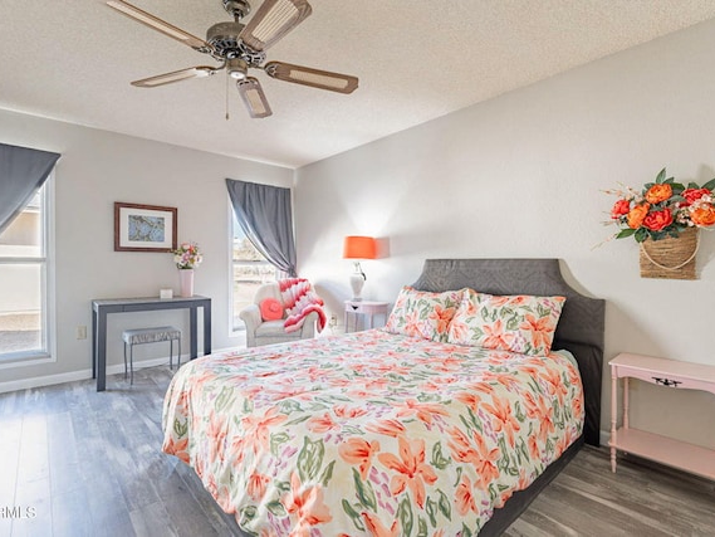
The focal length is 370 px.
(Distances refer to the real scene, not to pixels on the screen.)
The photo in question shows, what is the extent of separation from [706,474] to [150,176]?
5.09m

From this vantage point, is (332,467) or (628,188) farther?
(628,188)

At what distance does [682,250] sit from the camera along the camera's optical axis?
2.24 metres

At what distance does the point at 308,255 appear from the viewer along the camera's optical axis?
5179 millimetres

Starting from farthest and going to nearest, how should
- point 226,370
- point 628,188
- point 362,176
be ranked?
point 362,176
point 628,188
point 226,370

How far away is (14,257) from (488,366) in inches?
168

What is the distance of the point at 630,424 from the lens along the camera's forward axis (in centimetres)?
249

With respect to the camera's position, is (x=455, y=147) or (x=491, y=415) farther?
(x=455, y=147)

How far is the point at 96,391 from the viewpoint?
339 centimetres

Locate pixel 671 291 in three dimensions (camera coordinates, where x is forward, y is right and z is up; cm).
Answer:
(234, 192, -14)

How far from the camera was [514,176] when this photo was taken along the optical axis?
3044 mm

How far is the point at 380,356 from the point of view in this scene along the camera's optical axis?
2.38m

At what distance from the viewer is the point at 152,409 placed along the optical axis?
9.94 ft

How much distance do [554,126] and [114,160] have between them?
4197mm

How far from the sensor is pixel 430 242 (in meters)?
3.65

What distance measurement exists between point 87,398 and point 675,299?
4516 mm

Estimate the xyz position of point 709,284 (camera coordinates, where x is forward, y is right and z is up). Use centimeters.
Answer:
(222, 203, -9)

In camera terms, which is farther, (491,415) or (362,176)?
(362,176)

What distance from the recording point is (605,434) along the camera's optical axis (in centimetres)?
258

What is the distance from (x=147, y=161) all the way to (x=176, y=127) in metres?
0.68

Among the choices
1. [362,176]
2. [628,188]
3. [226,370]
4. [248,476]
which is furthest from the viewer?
[362,176]

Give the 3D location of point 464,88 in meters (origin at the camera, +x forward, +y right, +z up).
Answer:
(2.97, 0.84, 1.41)

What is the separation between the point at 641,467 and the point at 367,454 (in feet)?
6.89
